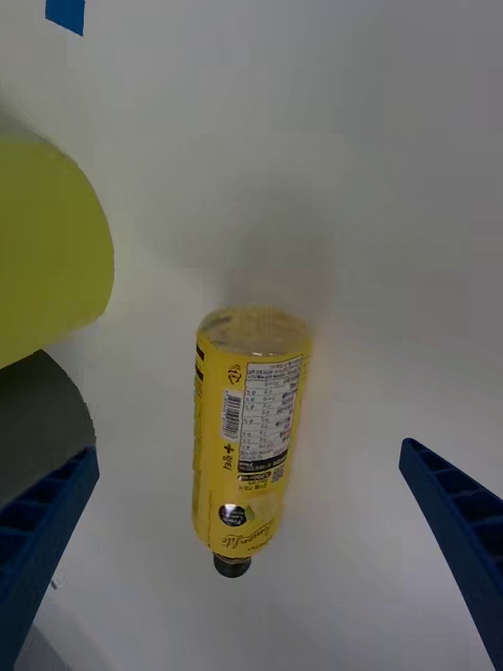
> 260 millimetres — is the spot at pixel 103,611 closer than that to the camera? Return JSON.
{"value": false}
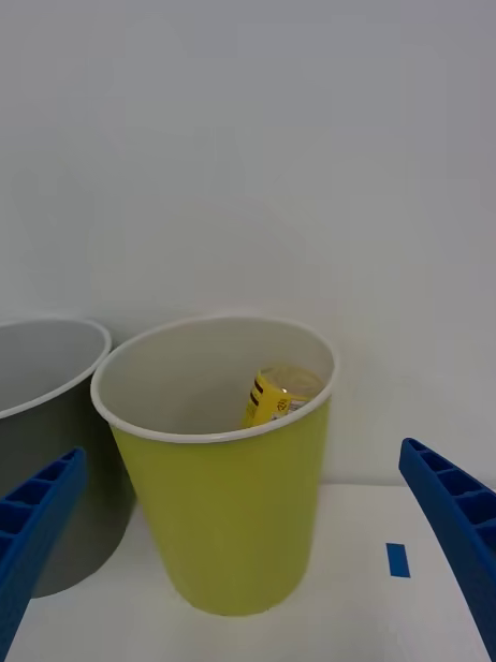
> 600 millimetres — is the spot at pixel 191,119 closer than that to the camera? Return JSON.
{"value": true}
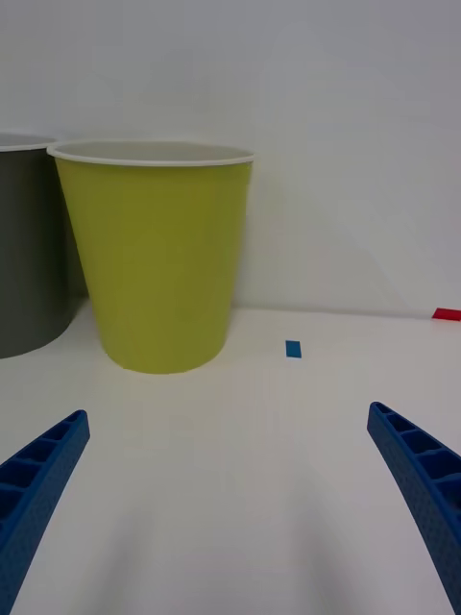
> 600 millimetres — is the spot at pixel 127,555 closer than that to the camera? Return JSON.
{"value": true}
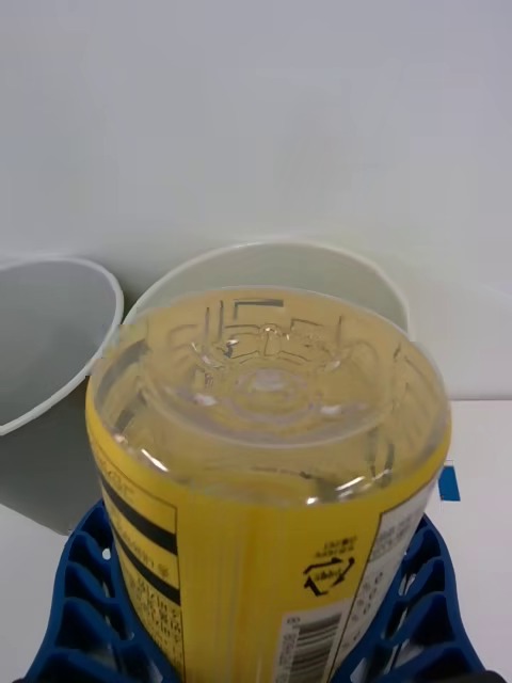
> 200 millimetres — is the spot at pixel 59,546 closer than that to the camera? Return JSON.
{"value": false}
